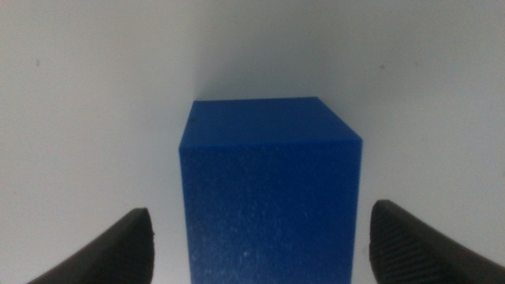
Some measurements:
in gripper frame, up/down to the blue cube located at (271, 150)?
Answer: The blue cube is 30 mm up.
Relative to the gripper, how far over to the left or right is the blue cube?
Answer: Should be 2 mm to the right.
